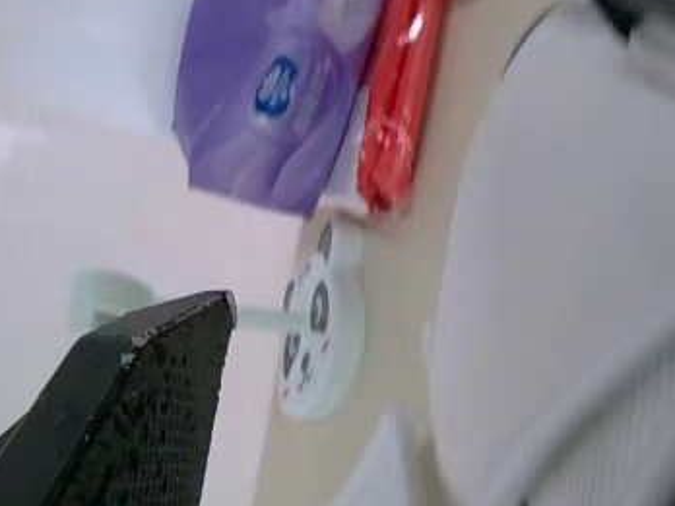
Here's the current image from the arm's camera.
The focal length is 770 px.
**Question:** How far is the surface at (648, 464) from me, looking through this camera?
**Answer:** 7.7cm

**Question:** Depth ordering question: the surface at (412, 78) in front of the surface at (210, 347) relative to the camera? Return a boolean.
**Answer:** False

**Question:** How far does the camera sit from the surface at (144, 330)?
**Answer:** 7.9cm

